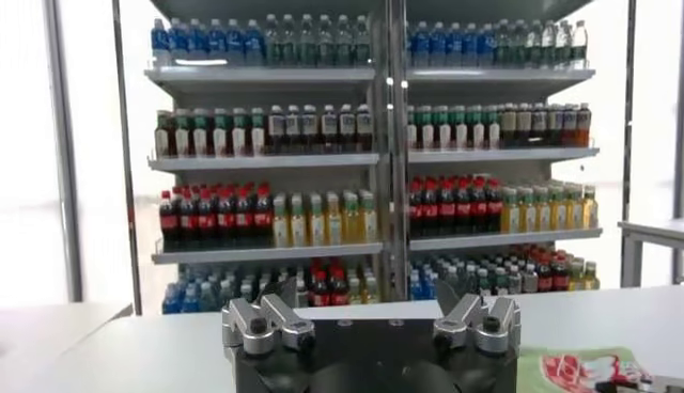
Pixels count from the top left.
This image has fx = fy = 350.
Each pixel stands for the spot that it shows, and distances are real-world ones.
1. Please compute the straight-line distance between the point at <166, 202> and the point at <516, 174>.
The point at <166, 202> and the point at <516, 174> are 5.3 ft apart.
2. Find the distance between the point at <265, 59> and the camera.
Seen from the camera, the point at <265, 59> lies at a depth of 4.5 ft.
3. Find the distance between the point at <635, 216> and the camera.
In this image, the depth of the point at <635, 216> is roughly 6.8 ft.
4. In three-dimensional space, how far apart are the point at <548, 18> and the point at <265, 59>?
The point at <548, 18> and the point at <265, 59> are 4.6 ft apart.
